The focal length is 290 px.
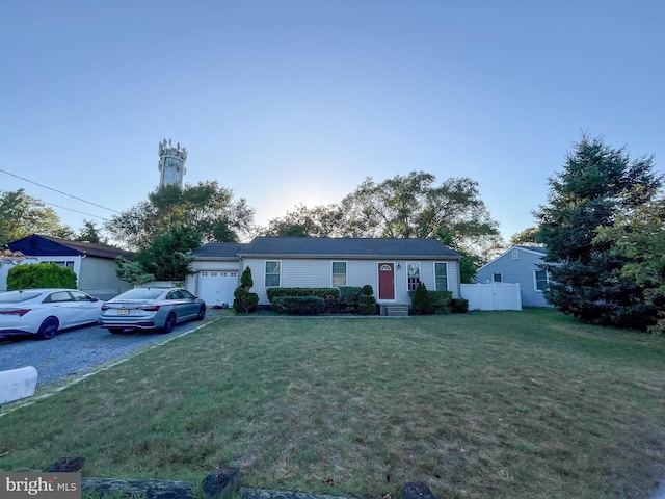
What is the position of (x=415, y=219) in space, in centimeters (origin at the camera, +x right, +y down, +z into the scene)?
(851, -305, 2948)

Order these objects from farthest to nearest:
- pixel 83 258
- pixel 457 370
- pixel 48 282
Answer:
pixel 83 258 → pixel 48 282 → pixel 457 370

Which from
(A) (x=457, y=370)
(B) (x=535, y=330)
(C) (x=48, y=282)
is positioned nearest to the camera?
(A) (x=457, y=370)

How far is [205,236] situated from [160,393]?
81.7 ft

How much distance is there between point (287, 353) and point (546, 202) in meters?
12.3

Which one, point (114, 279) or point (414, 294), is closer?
point (414, 294)

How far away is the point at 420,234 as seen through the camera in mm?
29141

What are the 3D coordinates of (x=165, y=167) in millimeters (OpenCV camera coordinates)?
(-17436, -8528, 29906)

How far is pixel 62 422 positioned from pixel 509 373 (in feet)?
20.5

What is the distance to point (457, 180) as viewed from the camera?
1130 inches

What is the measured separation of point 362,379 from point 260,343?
3288mm

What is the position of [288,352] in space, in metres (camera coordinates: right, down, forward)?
(-0.94, 2.21, 6.11)

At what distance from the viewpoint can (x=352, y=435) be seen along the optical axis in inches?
113

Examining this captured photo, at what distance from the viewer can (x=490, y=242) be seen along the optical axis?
30.3m

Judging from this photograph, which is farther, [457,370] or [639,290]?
[639,290]

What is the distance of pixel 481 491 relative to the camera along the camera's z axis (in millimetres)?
2111

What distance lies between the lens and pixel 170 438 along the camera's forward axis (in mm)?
2777

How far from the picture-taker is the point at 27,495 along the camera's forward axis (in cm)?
153

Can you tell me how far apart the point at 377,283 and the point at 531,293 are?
406 inches

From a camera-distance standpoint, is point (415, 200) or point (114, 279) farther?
point (415, 200)

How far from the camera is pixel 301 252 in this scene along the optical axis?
14.7 metres

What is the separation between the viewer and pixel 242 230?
96.3 feet

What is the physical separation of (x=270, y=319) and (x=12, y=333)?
6.77 metres
